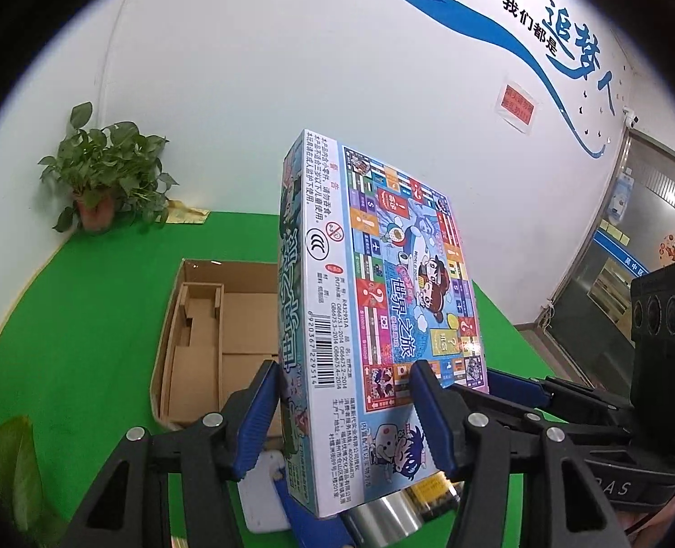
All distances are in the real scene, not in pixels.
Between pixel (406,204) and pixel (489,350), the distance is 560 millimetres.
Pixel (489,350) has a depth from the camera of 570 millimetres.
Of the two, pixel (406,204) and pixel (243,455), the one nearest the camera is pixel (243,455).
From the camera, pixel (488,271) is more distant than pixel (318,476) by 1354 millimetres.
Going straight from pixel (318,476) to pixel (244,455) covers 32 millimetres.
